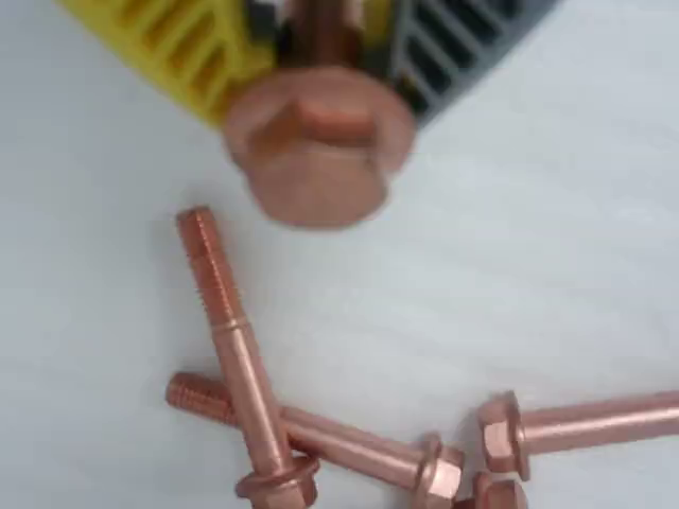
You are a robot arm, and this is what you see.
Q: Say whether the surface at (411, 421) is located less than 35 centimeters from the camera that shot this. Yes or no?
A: yes
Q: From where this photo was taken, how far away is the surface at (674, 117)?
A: The camera is separated from the surface at (674, 117) by 16.8 centimeters.
